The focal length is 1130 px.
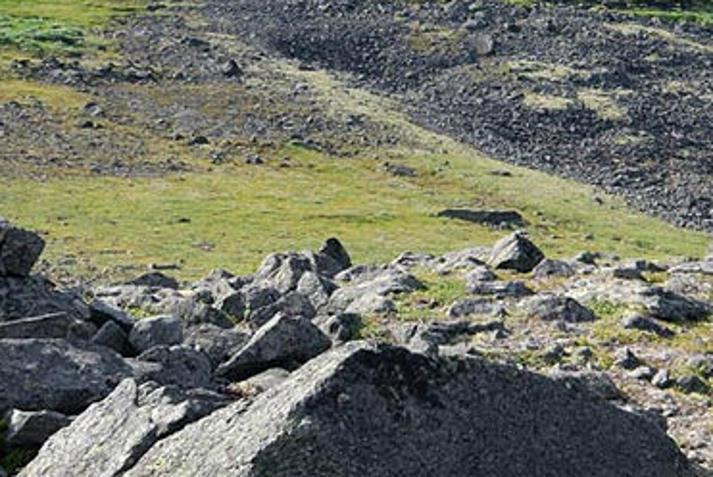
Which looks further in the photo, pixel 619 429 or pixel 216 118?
pixel 216 118

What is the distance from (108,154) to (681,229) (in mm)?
27558

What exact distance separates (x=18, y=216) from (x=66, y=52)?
34006 millimetres

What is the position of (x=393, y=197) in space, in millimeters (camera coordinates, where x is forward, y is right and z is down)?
(52738, 1732, -1925)

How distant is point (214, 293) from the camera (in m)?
25.8

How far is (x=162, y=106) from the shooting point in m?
66.8

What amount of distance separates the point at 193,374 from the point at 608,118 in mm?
55641

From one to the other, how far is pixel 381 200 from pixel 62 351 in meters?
37.4

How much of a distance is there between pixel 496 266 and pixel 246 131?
36.5 m

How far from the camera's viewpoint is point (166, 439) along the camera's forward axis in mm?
11443

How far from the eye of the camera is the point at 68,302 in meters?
18.0

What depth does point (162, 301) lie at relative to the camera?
24518 mm

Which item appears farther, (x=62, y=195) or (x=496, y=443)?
(x=62, y=195)

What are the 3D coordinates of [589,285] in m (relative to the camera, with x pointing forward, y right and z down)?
(25.94, 5.39, 1.12)

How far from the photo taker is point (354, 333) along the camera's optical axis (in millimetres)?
20359

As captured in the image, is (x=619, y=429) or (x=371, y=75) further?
(x=371, y=75)

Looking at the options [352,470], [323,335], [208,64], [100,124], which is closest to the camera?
[352,470]

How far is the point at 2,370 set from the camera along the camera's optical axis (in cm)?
1403

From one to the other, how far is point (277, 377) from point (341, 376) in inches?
207

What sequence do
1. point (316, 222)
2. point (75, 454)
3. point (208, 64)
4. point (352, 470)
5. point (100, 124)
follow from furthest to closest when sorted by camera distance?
point (208, 64), point (100, 124), point (316, 222), point (75, 454), point (352, 470)

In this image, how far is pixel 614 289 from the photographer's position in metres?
25.0

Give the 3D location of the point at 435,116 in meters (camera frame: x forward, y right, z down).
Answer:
(69.85, 4.88, -7.56)

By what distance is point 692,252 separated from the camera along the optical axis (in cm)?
4658
